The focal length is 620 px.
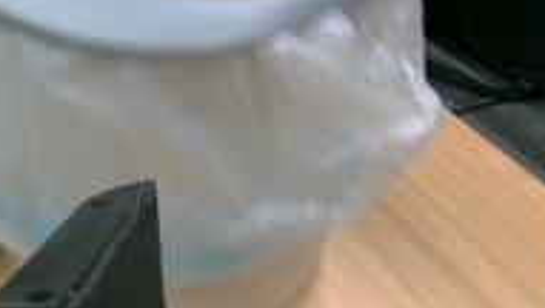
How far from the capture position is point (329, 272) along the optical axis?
44.7cm

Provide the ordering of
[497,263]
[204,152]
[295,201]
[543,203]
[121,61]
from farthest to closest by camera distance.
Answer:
[543,203]
[497,263]
[295,201]
[204,152]
[121,61]

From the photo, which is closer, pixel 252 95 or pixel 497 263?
pixel 252 95

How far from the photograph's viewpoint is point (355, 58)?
0.837 ft

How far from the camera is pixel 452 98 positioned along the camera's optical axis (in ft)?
5.920

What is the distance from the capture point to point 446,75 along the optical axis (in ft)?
6.083

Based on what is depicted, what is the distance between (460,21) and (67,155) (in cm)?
172.0

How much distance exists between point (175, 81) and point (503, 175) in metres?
0.401

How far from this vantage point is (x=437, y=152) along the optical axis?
55.7 cm

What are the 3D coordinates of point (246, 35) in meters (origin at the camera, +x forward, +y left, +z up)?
(0.222, 0.009, 0.042)

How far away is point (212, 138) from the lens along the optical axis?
24.2 centimetres

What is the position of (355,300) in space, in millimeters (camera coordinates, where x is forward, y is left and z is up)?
(430, -59, -103)

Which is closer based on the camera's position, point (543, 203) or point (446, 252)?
point (446, 252)

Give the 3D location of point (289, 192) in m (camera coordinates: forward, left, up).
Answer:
(0.272, -0.008, -0.017)

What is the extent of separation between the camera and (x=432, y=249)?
0.469 metres

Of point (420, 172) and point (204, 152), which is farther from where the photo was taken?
point (420, 172)

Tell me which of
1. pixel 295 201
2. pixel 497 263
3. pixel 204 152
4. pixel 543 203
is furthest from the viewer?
pixel 543 203

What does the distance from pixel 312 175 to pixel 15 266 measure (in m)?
0.261

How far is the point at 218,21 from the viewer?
0.220 metres

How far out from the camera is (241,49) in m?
0.223

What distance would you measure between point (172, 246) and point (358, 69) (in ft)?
0.361

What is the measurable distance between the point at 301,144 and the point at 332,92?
0.026m

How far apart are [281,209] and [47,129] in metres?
0.101
